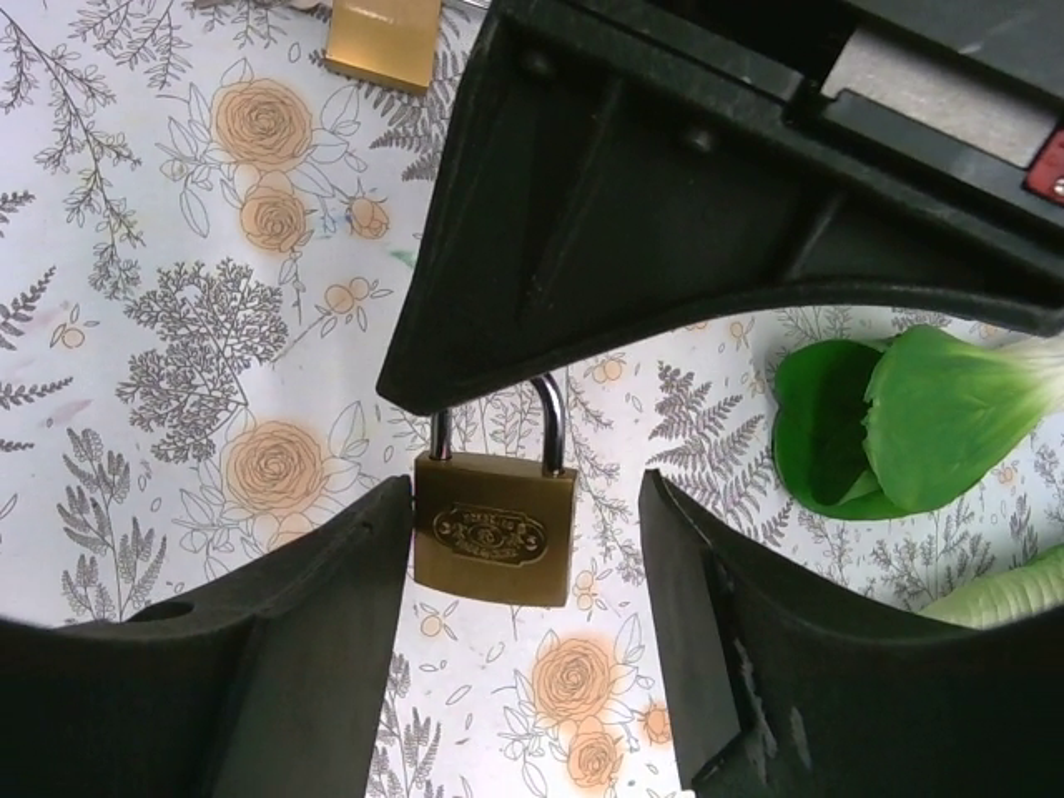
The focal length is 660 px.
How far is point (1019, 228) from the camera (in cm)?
8.9
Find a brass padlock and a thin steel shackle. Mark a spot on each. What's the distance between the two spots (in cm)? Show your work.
Brass padlock: pixel (492, 514), depth ≈ 14.2 cm
Thin steel shackle: pixel (544, 383), depth ≈ 14.1 cm
Offset in the image plane ≈ 3.1 cm
Depth offset = 14.2 - 14.1 = 0.1 cm
Total distance = sqrt(offset in the image plane^2 + depth offset^2) = sqrt(3.1^2 + 0.1^2) = 3.1 cm
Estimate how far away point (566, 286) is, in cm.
11.9
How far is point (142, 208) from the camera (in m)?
0.260
